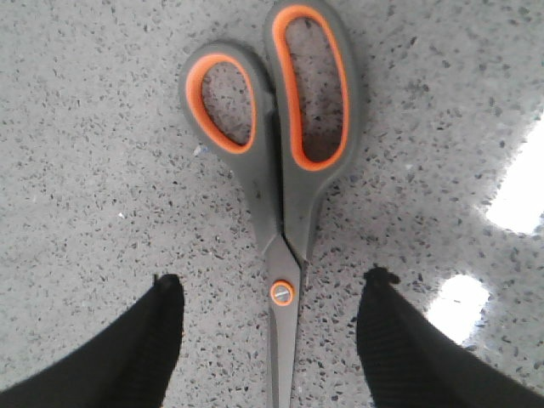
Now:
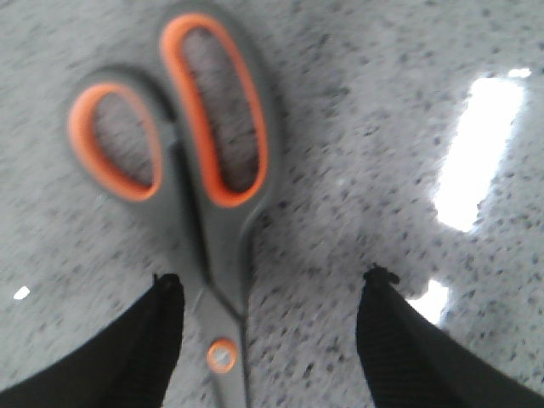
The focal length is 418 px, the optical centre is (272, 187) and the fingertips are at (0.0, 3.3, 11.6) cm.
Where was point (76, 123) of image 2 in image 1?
[189, 84]
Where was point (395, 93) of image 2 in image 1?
[470, 97]
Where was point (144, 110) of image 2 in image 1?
[247, 80]
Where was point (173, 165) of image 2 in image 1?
[266, 129]
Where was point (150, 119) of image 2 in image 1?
[252, 88]
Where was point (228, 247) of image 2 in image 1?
[301, 205]
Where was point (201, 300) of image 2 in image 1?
[272, 245]
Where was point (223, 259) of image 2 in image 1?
[296, 214]
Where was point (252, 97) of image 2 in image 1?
[342, 81]
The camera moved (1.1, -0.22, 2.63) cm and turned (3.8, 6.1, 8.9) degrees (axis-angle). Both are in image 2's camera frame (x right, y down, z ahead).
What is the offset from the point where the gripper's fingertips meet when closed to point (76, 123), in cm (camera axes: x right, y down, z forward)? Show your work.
Same point in image 1: (189, 84)
Lens distortion: small
Without the rotation = (189, 84) rotated by (-3.8, -6.1, -8.9) degrees = (130, 128)
Parallax in x = 130 - 76 = 54 px
Pixels from centre = 130 - 272 = -142 px
Depth = (focal length × move right - pixels from centre × move ahead) / parallax = (418 × 1.1 - (-142) × 2.63) / 54 = (459.8 - (-373.46)) / 54 = 833.26 / 54 = 15.4 cm
Right of the camera = (x - centre x) × depth / focal length = (76 - 272) × 15.4 / 418 = -7.2 cm
Down from the camera = (y - centre y) × depth / focal length = (123 - 187) × 15.4 / 418 = -2.4 cm
Offset = (right, down, depth) - fingertips = (-7.2, -2.4, 15.4) - (0.0, 3.3, 11.6) = (-7.2, -5.7, 3.8) cm
Between the fingers? no
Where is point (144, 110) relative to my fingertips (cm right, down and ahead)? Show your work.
Same point in image 1: (247, 80)
Lens distortion: small
Without the rotation = (247, 80) rotated by (-3.8, -6.1, -8.9) degrees = (189, 116)
Parallax in x = 189 - 144 = 45 px
Pixels from centre = 189 - 272 = -83 px
Depth = (focal length × move right - pixels from centre × move ahead) / parallax = (418 × 1.1 - (-83) × 2.63) / 45 = (459.8 - (-218.29)) / 45 = 678.09 / 45 = 15.1 cm
Right of the camera = (x - centre x) × depth / focal length = (144 - 272) × 15.1 / 418 = -4.6 cm
Down from the camera = (y - centre y) × depth / focal length = (110 - 187) × 15.1 / 418 = -2.8 cm
Offset = (right, down, depth) - fingertips = (-4.6, -2.8, 15.1) - (0.0, 3.3, 11.6) = (-4.6, -6.1, 3.5) cm
Between the fingers? no
